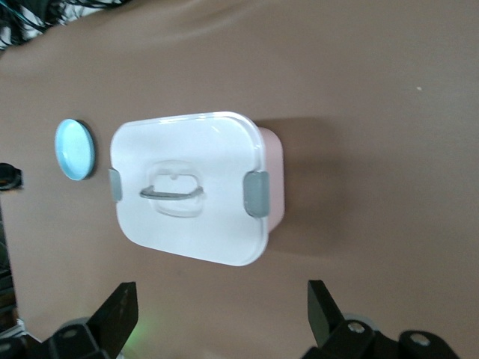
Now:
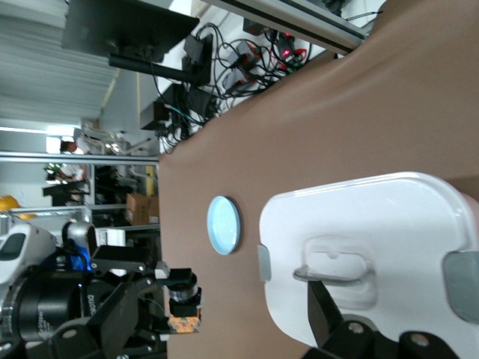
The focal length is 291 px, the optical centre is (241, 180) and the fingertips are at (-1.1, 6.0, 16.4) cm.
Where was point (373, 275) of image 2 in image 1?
[200, 191]
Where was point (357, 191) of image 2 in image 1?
[193, 124]
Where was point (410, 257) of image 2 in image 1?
[225, 176]
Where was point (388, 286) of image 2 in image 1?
[210, 198]
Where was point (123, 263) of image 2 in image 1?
out of view
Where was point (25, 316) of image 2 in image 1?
out of view
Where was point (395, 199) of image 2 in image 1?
[219, 132]
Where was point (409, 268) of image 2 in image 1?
[224, 184]
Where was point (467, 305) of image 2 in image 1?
[254, 206]
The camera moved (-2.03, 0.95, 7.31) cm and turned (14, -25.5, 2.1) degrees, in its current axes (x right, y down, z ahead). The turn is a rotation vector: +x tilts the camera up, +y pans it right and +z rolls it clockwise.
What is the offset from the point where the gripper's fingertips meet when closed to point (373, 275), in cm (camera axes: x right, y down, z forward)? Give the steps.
In image 1: (200, 191)
Lens distortion: small
Without the rotation = (200, 191) rotated by (-14, 25.5, -2.1) degrees = (336, 267)
Parallax in x = 336 - 373 = -37 px
Pixels from centre = 336 - 241 = 95 px
Depth = (focal length * move right - pixels from centre * move ahead) / parallax = (291 * (-2.03) - 95 * 7.31) / (-37) = (-590.73 - 694.45) / (-37) = -1285.18 / (-37) = 34.7 cm
Right of the camera ~ 15.9 cm
Down from the camera ~ 11.4 cm
Offset = (right, down, depth) - fingertips = (15.9, 11.4, 34.7) - (-1.1, 6.0, 16.4) = (17.0, 5.4, 18.3) cm
Would the fingertips close on that exact spot? no
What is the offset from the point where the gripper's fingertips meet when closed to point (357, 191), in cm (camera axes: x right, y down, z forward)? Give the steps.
In image 1: (193, 124)
Lens distortion: small
Without the rotation = (193, 124) rotated by (-14, 25.5, -2.1) degrees = (325, 196)
Parallax in x = 325 - 357 = -32 px
Pixels from centre = 325 - 241 = 84 px
Depth = (focal length * move right - pixels from centre * move ahead) / parallax = (291 * (-2.03) - 84 * 7.31) / (-32) = (-590.73 - 614.04) / (-32) = -1204.77 / (-32) = 37.6 cm
Right of the camera ~ 15.1 cm
Down from the camera ~ 1.4 cm
Offset = (right, down, depth) - fingertips = (15.1, 1.4, 37.6) - (-1.1, 6.0, 16.4) = (16.2, -4.6, 21.2) cm
Would the fingertips close on that exact spot? no
